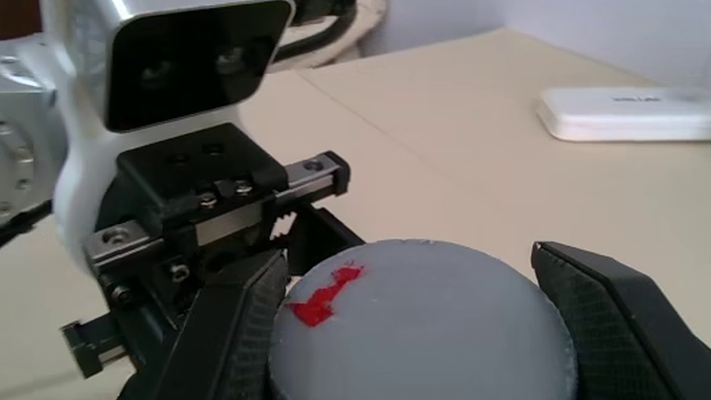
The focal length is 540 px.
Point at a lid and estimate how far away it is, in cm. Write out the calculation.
Pixel: (424, 365)
Edge pixels: (271, 361), (575, 388)
Apparent size = √((575 − 271)² + (388 − 361)²) = 305 px
Actual size ≈ 4.5 cm
Depth = focal length × actual size ÷ apparent size = 540 × 4.5 ÷ 305 = 8.0 cm
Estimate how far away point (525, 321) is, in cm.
8.5
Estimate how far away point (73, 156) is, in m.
0.149
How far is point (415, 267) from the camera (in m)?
0.096
